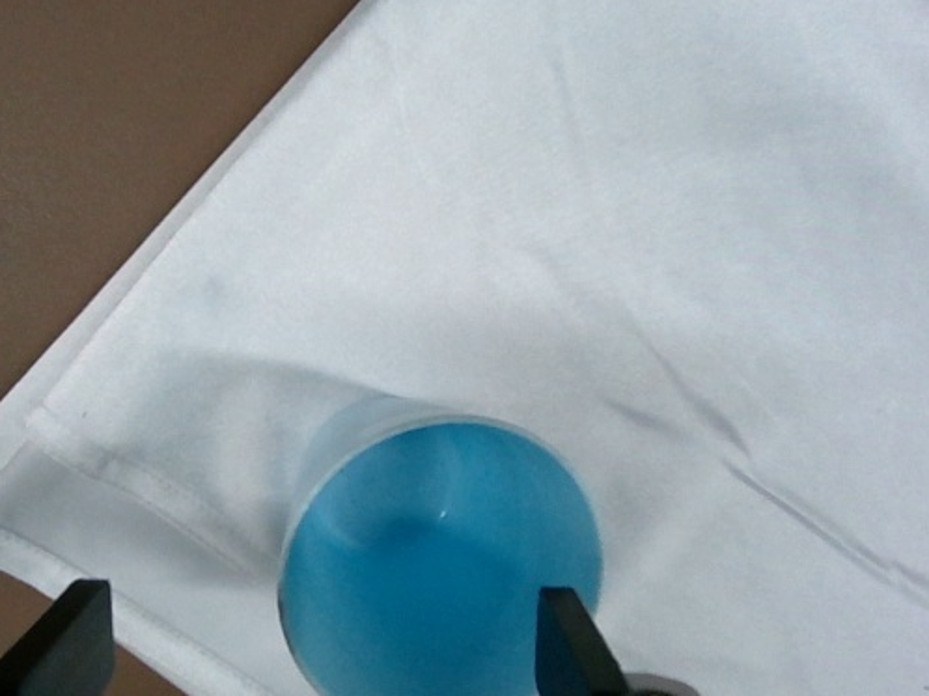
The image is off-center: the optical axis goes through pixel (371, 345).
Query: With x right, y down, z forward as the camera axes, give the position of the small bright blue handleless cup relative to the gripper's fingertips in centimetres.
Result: (3.3, -0.3, 8.3)
